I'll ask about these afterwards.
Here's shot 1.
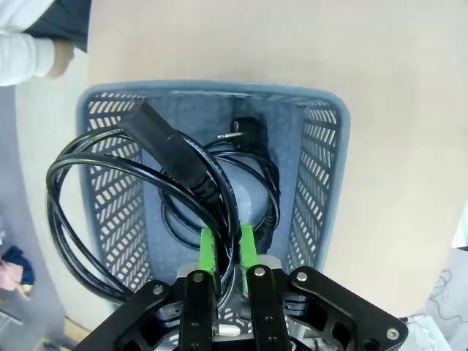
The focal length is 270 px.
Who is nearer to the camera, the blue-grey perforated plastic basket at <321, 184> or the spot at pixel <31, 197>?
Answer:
The blue-grey perforated plastic basket at <321, 184>
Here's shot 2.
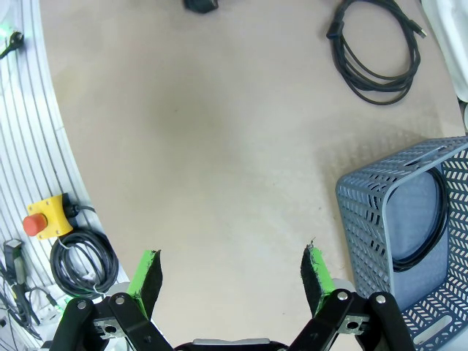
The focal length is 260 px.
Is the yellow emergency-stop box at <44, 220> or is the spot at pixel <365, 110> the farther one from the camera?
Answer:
The yellow emergency-stop box at <44, 220>
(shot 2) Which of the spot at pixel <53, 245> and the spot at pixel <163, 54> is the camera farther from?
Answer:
The spot at pixel <53, 245>
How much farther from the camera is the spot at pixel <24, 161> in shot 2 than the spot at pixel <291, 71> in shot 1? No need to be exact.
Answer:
0.14 m
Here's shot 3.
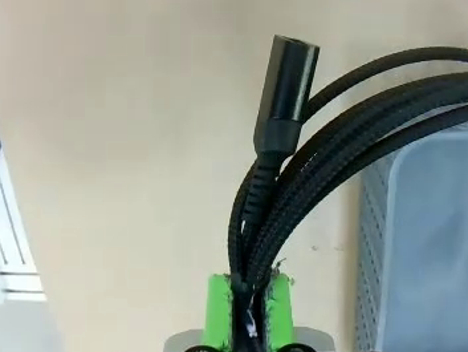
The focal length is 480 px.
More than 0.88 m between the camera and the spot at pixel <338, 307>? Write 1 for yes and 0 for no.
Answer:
0
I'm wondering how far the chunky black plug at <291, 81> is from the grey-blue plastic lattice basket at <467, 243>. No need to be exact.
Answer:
0.34 m
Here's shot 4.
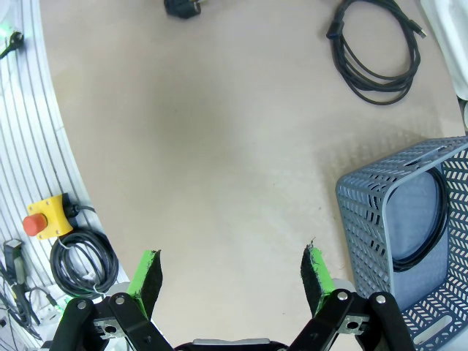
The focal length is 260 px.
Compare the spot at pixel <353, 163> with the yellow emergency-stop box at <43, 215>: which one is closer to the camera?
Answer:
The spot at pixel <353, 163>
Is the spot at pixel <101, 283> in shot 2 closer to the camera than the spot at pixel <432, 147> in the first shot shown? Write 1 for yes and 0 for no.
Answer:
0
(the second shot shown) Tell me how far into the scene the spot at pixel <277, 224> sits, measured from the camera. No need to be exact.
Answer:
0.33 m
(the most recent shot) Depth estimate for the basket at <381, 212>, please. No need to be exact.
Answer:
0.21 m
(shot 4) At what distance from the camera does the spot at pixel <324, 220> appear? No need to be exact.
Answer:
0.33 m
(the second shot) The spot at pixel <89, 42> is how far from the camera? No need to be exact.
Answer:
0.28 m
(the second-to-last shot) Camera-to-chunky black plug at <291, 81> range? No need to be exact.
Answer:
0.12 m
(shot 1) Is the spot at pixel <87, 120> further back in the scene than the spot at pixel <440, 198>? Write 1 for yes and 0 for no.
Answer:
0
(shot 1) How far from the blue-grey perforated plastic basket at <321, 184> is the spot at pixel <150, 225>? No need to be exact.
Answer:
0.25 m
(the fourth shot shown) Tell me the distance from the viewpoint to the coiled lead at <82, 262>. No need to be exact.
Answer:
0.46 m
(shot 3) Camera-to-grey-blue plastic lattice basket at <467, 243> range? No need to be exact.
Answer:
0.39 m
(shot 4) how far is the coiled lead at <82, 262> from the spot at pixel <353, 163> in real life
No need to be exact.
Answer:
0.52 m
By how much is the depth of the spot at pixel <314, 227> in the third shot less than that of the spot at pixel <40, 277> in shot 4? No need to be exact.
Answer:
0.07 m
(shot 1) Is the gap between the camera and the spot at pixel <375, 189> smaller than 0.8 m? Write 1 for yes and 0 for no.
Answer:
1
